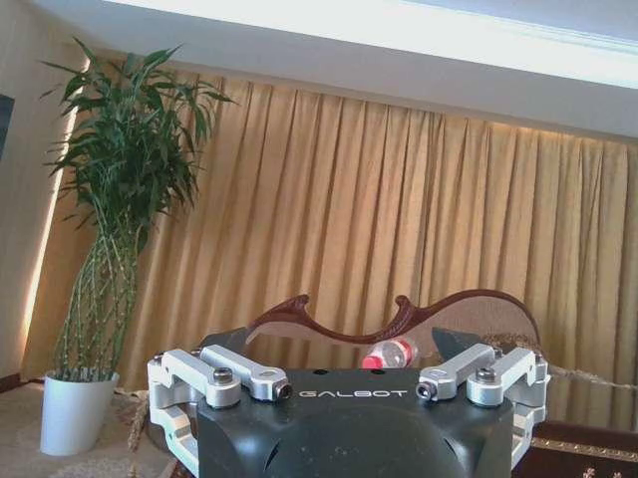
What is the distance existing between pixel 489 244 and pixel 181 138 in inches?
91.36

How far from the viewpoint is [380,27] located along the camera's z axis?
2068 millimetres

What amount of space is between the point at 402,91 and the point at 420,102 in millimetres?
319

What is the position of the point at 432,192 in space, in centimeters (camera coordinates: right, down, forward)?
(80.5, -37.2, 284.9)

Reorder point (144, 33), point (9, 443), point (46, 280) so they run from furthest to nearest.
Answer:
point (46, 280) → point (144, 33) → point (9, 443)

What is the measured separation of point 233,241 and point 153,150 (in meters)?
0.89

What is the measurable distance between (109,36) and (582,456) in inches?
115.53

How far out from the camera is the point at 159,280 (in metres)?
2.67

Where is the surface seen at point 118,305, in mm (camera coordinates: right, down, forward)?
(-1052, 318, 2017)

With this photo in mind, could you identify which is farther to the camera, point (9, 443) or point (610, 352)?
point (610, 352)

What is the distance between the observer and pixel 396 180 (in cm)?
281.4

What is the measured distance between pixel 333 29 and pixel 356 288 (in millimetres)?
1603

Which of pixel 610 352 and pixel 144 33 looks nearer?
pixel 144 33

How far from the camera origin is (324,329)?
2163 mm

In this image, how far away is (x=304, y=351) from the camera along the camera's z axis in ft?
2.84

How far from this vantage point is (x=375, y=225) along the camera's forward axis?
2.80 m

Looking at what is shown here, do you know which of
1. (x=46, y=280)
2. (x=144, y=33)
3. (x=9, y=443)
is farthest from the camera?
(x=46, y=280)

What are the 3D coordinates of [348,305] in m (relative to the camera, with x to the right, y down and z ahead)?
(0.188, 0.427, 2.726)

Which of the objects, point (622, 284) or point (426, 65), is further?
point (622, 284)

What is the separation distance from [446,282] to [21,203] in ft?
9.30

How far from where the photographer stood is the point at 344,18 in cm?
206.3

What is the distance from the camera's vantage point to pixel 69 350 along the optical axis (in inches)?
76.35

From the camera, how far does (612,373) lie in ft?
8.84
